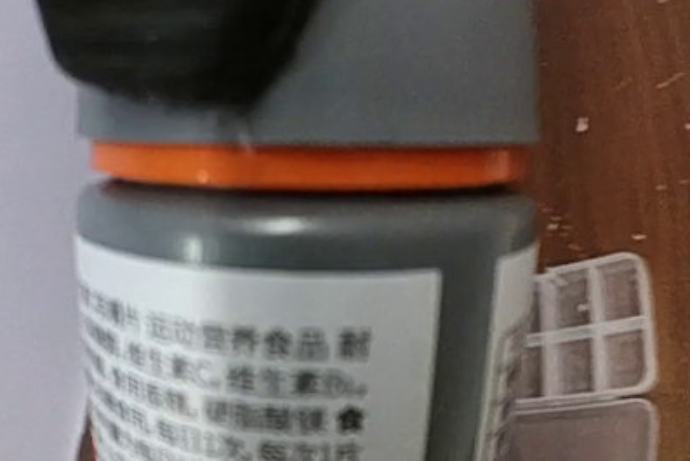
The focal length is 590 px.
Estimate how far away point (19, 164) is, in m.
0.63
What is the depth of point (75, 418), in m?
0.61
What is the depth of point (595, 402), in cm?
23.5
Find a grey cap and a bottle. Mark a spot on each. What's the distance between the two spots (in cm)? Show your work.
Grey cap: at (417, 42), depth ≈ 4.7 cm
Bottle: at (305, 265), depth ≈ 4.7 cm
Gap across the image ≈ 2.1 cm
Depth gap = 4.7 − 4.7 = 0.0 cm
Straight-line distance = √(gap across the image² + depth gap²) = √(2.1² + 0.0²) = 2.1 cm
